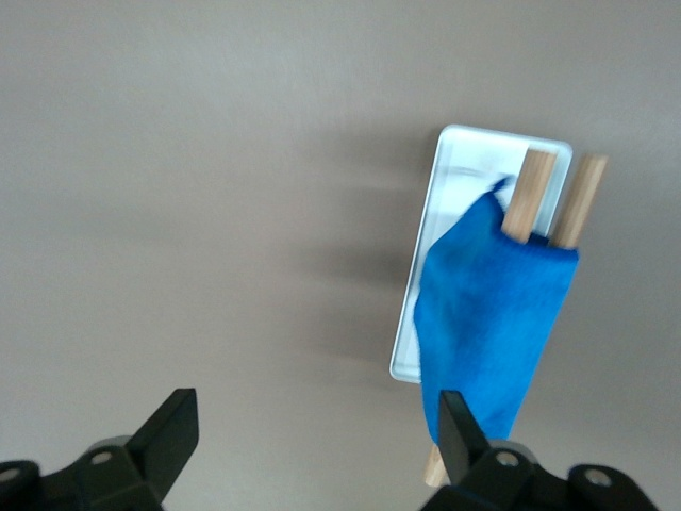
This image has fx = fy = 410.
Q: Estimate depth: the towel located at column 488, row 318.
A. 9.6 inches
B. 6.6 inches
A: A
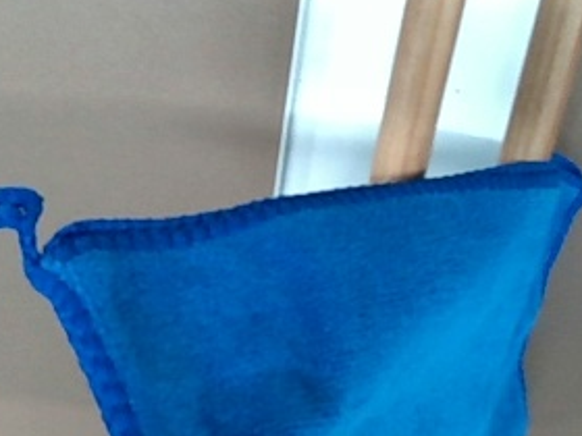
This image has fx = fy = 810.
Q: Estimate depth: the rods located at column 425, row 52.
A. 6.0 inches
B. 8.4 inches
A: B
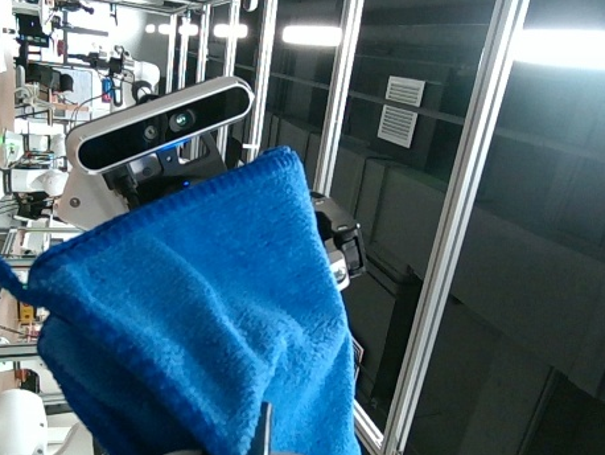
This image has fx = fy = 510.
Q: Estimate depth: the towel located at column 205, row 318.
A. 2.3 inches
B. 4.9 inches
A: B
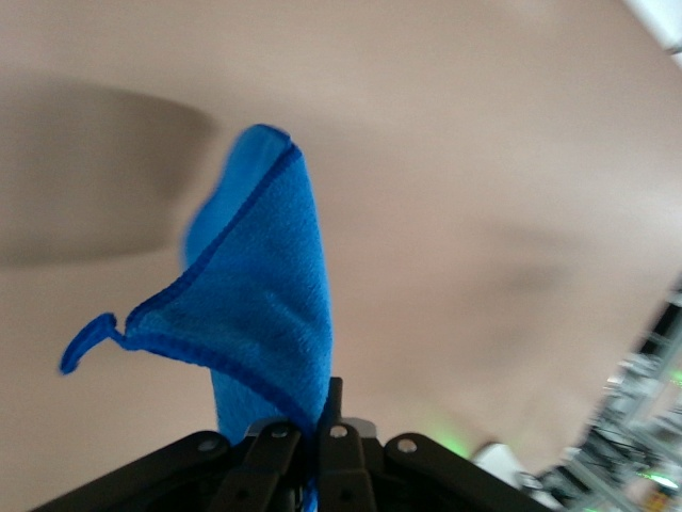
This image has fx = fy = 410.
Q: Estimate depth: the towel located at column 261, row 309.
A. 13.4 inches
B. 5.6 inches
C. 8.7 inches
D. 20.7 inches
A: B
